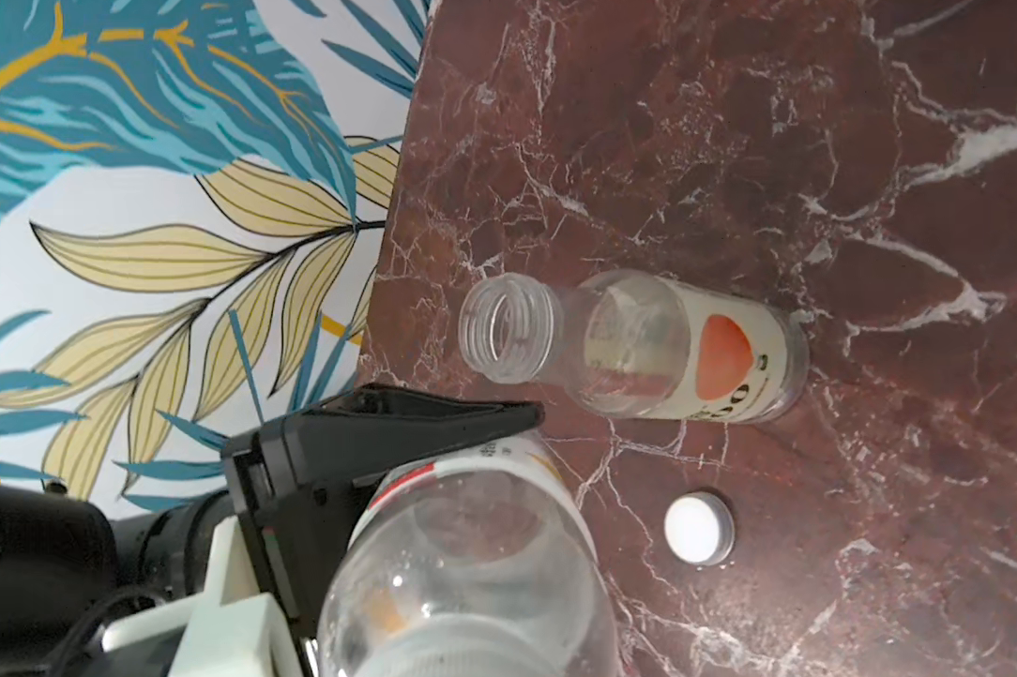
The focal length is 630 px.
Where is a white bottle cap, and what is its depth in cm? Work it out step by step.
Pixel: (695, 526)
Edge pixels: (664, 528), (734, 528)
Size in pixels = 734 - 664 = 70 px
Real size ≈ 4.0 cm
Distance from the camera = focal length * real size / size in pixels = 630 * 4.0 / 70 = 36.0 cm
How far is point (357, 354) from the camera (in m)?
0.845
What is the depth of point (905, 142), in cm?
30.8
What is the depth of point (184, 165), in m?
0.651
